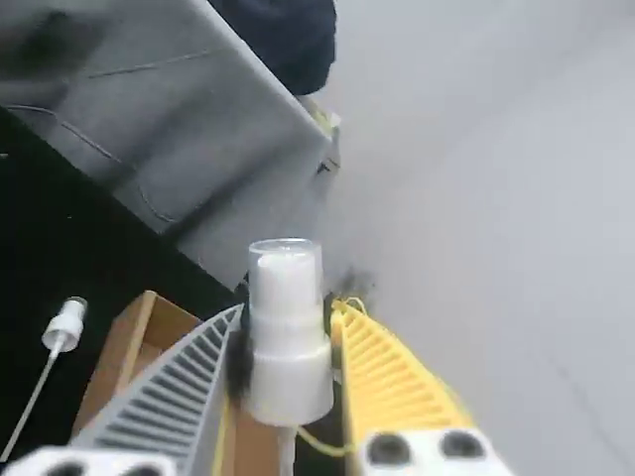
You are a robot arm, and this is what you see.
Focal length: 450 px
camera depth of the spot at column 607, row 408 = 30.6 inches
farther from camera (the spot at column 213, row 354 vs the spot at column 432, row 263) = the spot at column 432, row 263
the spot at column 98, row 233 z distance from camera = 18.0 inches
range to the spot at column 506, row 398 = 35.4 inches
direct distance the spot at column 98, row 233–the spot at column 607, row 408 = 33.5 inches
